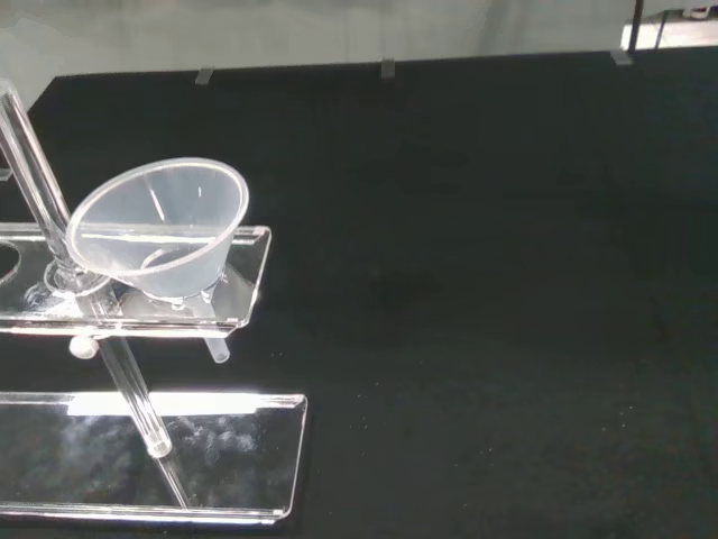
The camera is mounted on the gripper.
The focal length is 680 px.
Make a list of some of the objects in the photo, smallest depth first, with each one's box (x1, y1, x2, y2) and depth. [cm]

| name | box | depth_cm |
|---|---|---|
| clear plastic funnel | [66, 158, 249, 301] | 36.6 |
| clear acrylic stand | [0, 80, 306, 524] | 48.6 |

